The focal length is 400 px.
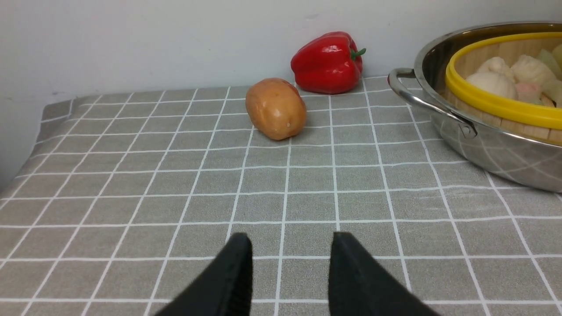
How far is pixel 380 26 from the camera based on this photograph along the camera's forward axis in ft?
1.706

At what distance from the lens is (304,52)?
1.671 ft

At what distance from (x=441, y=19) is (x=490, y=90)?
21.7cm

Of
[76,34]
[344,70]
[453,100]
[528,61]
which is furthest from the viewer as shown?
[76,34]

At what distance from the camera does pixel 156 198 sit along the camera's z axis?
38.4 centimetres

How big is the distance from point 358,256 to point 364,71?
19.58 inches

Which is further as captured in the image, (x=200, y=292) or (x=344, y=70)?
(x=344, y=70)

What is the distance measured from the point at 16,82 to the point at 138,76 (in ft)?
0.592

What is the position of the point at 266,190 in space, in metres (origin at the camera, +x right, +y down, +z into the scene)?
(-0.016, 0.026, 0.381)

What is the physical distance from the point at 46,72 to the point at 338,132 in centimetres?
42.8

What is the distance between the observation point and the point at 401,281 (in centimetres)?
29.0

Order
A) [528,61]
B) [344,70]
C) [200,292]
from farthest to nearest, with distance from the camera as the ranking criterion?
[344,70] > [528,61] > [200,292]

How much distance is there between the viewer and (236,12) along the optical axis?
0.513m

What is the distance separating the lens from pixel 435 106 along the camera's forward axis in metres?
0.335

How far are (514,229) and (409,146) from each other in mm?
132

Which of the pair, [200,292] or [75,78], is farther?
[75,78]

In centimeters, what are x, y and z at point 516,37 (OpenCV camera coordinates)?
(24.6, -13.2, 41.8)

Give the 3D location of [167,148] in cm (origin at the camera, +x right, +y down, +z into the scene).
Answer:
(-13.1, -1.7, 45.3)

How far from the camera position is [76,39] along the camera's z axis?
537 millimetres

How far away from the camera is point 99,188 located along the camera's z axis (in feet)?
1.328

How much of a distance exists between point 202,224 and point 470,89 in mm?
256

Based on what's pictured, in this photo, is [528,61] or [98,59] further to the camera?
[98,59]

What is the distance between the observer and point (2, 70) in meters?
0.568
